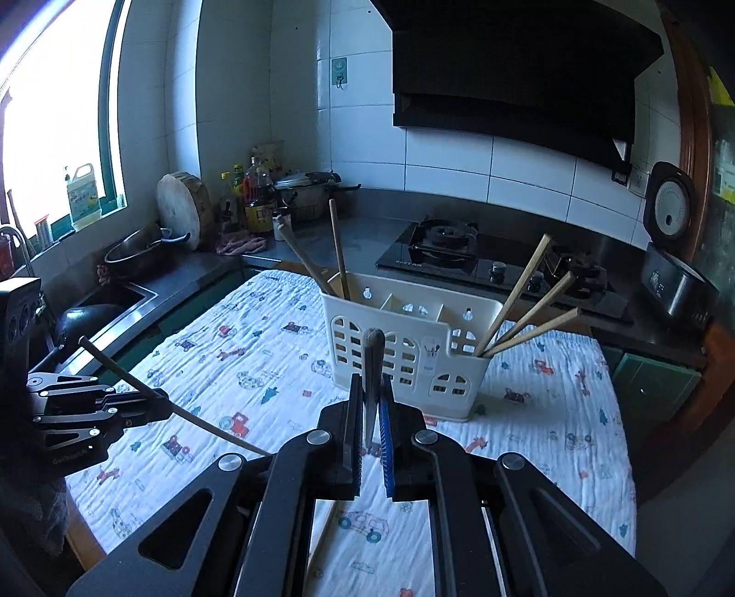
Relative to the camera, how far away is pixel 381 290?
339mm

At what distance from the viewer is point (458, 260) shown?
774 millimetres

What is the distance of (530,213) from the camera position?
2.888 ft

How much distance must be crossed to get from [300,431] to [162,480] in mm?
193

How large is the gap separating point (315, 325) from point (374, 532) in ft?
1.166

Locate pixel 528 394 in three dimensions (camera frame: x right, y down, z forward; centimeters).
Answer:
(23.3, 11.8, 35.0)

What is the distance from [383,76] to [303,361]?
1077 millimetres

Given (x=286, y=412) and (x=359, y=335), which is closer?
(x=359, y=335)

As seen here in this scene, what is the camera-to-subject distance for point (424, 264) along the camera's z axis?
74.3cm

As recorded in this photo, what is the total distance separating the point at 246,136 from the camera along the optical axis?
0.979m

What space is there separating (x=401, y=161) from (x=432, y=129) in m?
0.185

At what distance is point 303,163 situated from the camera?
45.10 inches

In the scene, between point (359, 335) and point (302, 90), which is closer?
point (359, 335)

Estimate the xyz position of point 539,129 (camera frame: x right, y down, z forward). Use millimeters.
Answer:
(586, -621, 675)

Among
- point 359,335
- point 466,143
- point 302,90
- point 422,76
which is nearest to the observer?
point 359,335

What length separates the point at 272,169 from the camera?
1127 mm

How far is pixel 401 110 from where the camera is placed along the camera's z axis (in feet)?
2.719

